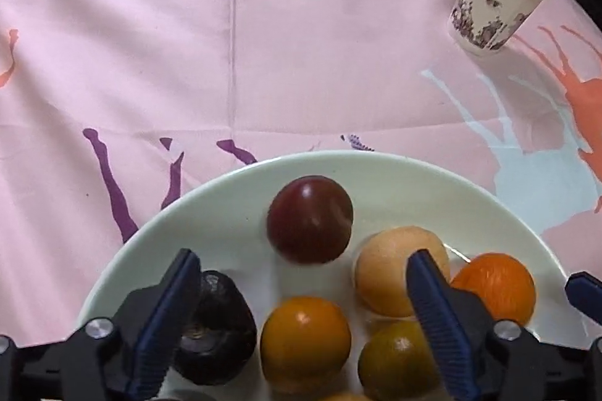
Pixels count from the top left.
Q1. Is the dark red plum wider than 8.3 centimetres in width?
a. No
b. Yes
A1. a

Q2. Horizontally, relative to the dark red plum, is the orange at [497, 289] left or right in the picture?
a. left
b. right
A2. b

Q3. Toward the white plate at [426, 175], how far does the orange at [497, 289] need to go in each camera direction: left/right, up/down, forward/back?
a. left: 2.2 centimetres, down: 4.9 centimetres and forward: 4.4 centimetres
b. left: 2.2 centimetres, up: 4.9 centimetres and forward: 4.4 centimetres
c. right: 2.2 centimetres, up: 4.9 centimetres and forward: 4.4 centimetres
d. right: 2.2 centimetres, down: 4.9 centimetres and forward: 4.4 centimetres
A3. b

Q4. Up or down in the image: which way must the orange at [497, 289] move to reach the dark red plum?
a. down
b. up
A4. b

